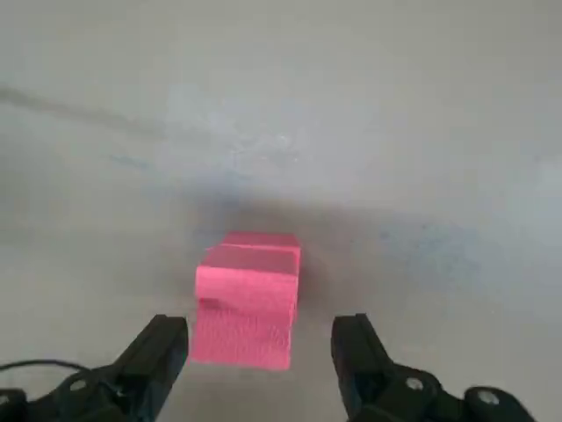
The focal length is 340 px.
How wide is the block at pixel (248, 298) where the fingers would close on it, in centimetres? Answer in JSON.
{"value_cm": 5.9}
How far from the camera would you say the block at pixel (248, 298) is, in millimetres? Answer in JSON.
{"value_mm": 198}
